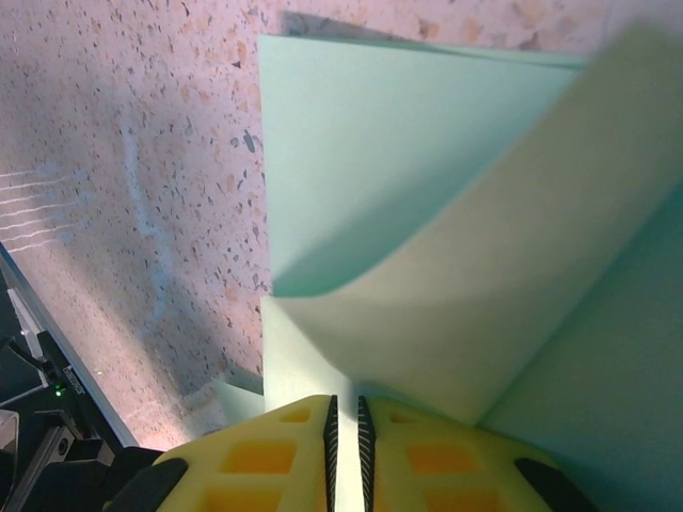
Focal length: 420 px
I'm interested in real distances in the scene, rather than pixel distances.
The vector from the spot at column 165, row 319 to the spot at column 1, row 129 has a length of 228 millimetres.
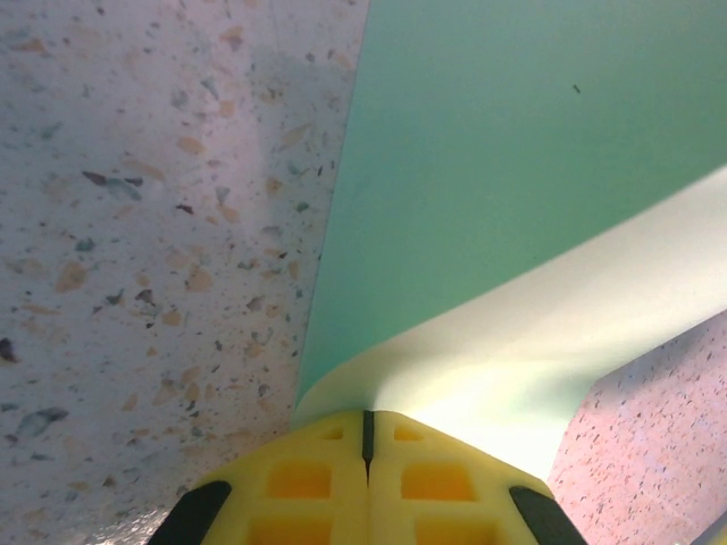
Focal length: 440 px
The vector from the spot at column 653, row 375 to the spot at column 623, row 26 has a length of 123 millimetres.
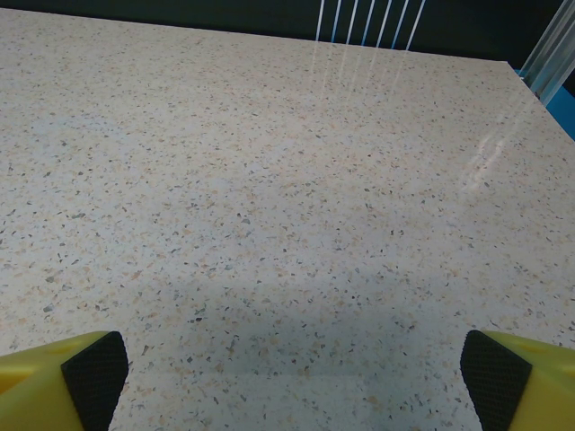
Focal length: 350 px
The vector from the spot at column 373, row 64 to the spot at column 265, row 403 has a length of 351 millimetres.
